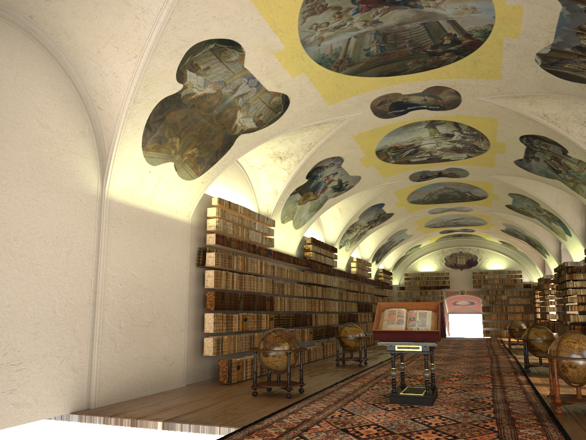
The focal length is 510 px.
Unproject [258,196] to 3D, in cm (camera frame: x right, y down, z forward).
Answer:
(-115, -113, 1721)

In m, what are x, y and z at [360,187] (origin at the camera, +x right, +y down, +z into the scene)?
(2.75, -1.76, 20.76)

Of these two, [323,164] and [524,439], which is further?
[323,164]

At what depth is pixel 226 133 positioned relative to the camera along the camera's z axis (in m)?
12.4

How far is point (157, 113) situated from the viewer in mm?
10330

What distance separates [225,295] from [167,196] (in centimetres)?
310

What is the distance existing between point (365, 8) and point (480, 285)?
31.8 meters

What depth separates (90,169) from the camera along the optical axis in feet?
32.5

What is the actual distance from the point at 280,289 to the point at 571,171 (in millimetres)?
9941

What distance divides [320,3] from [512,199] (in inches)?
672

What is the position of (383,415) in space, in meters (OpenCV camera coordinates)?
(1.55, 3.18, 8.73)

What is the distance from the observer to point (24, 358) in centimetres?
823

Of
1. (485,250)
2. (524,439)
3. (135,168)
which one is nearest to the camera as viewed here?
(524,439)

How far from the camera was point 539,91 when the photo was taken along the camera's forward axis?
11.9m

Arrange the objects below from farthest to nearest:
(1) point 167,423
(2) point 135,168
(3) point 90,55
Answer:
(2) point 135,168
(3) point 90,55
(1) point 167,423

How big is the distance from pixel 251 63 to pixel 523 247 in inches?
1195

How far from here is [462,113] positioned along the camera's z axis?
14547 millimetres

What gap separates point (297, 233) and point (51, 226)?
11.9 metres

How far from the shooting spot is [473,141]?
16.8m

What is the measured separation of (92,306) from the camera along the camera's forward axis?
32.0 feet

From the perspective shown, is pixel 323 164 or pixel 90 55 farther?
pixel 323 164

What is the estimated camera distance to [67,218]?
9.28 metres

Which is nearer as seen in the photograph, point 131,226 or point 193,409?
point 193,409
